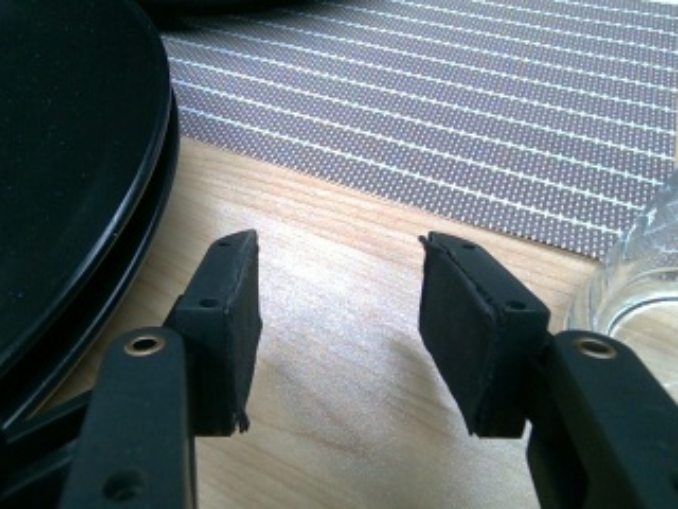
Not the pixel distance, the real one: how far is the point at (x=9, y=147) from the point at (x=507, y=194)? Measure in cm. around 15.3 cm
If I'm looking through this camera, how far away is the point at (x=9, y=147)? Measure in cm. around 13.1 cm
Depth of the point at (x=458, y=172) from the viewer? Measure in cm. around 15.2 cm
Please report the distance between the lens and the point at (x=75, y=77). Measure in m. around 0.145 m
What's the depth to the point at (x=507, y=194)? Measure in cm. around 14.7 cm
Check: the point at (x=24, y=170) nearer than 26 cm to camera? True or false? true
